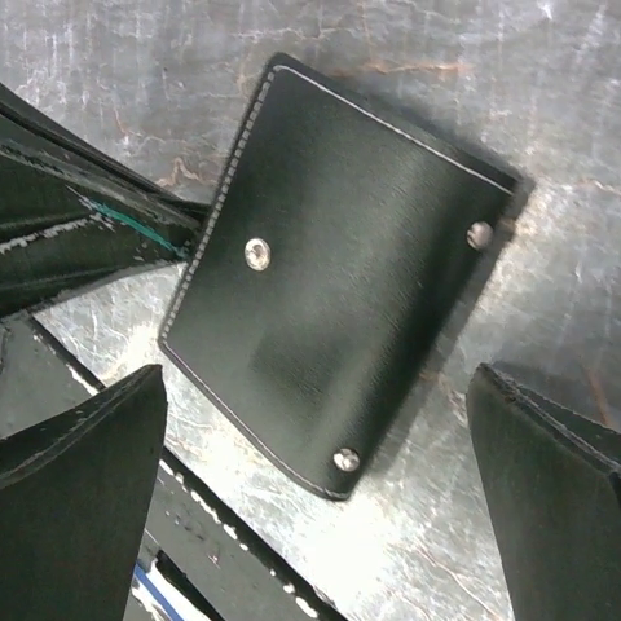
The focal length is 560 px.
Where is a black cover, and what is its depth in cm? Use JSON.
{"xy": [296, 339], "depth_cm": 16.1}
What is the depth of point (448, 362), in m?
0.16
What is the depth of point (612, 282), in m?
0.13
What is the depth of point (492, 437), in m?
0.13
